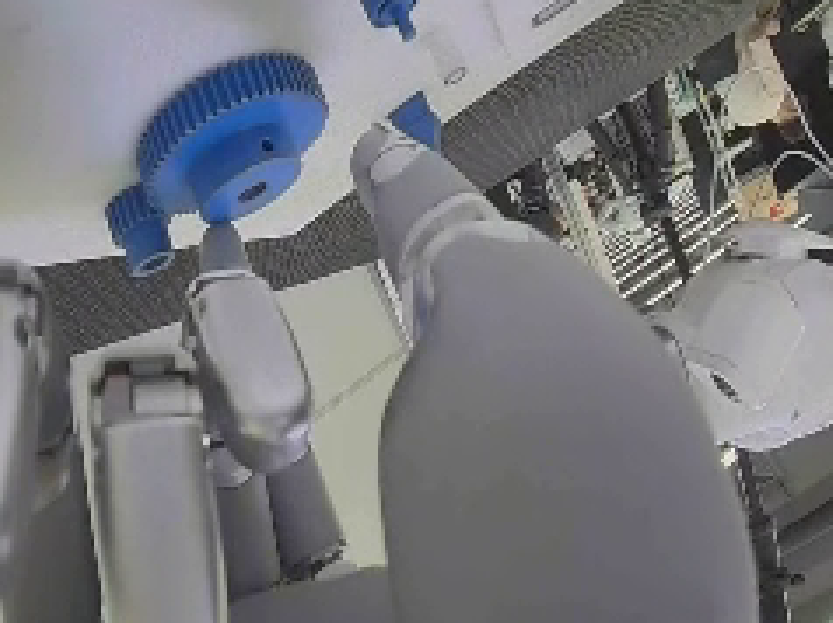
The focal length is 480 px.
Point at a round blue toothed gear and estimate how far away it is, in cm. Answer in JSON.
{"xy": [236, 138], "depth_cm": 12.4}
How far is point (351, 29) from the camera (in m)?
0.130
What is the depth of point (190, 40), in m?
0.098
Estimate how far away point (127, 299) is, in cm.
26.3
